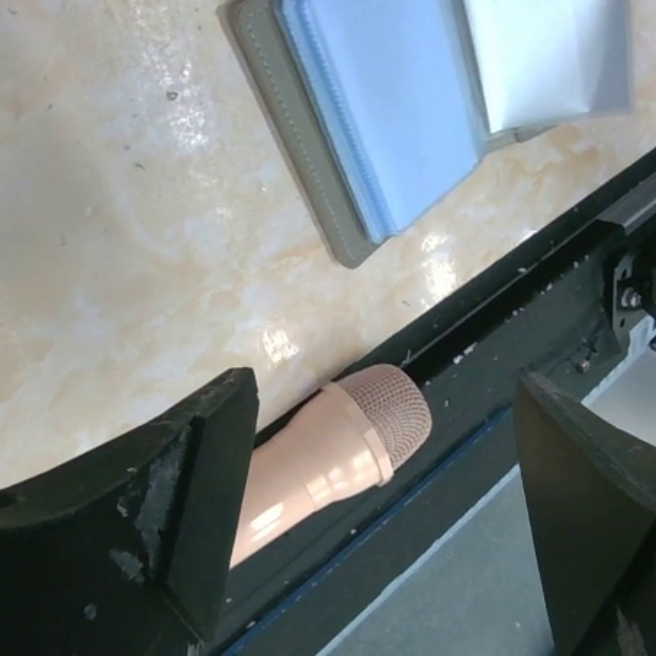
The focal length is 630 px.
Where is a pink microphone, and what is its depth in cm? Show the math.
Location: (359, 430)
Endpoints: (293, 418), (337, 500)
Span in pixels = sqrt((337 - 293)^2 + (500 - 418)^2) = 93 px
Physical span ≈ 3.8 cm
Distance = focal length * physical span / span in pixels = 630 * 3.8 / 93 = 25.7 cm
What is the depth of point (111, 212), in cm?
18.5
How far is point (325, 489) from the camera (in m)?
0.250
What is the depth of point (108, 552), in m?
0.072
